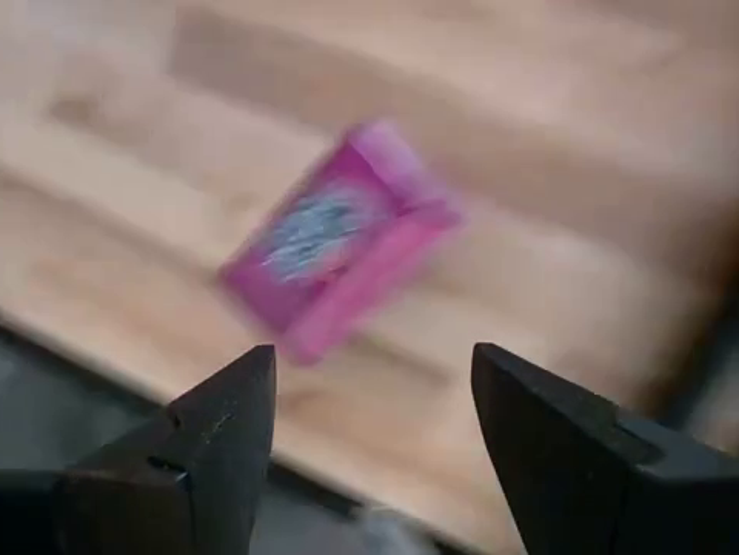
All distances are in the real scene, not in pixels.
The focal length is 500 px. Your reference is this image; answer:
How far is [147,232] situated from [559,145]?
233 mm

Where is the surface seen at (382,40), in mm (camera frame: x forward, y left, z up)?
(258, -6, 122)

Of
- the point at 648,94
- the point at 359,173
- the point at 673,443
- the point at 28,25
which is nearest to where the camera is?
the point at 673,443

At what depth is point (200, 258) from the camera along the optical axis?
11.32 inches

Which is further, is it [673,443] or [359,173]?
[359,173]

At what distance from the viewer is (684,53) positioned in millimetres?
244

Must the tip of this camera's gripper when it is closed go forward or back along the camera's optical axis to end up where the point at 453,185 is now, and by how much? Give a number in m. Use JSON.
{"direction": "forward", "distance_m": 0.156}

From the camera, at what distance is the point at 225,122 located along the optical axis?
0.898ft

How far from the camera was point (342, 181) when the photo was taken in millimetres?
150

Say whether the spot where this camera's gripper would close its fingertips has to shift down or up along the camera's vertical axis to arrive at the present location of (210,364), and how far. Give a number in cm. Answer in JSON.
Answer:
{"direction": "down", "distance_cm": 3.4}

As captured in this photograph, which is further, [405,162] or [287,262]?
[405,162]

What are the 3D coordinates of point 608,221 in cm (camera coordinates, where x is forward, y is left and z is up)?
(26.0, -11.9, 2.8)

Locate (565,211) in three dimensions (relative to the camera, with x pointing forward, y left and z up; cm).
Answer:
(26.1, -9.9, 3.3)

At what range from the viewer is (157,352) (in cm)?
30.1

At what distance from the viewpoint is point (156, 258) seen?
0.955ft

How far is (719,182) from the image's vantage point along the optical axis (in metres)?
0.251

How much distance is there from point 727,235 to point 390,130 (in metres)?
0.172

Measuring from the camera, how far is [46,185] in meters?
0.292

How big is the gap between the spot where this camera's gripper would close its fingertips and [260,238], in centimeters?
6.7

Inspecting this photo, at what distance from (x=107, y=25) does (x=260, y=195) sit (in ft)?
0.432

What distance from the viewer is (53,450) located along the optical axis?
1.057ft

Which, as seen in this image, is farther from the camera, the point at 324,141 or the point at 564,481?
the point at 324,141

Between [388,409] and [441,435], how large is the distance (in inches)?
1.29

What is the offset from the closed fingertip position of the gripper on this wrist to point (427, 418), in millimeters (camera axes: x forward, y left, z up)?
(178, -30, -61)

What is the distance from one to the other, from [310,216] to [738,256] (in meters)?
0.217

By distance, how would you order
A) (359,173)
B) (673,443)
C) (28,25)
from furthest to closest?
(28,25), (359,173), (673,443)

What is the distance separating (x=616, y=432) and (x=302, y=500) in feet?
0.896
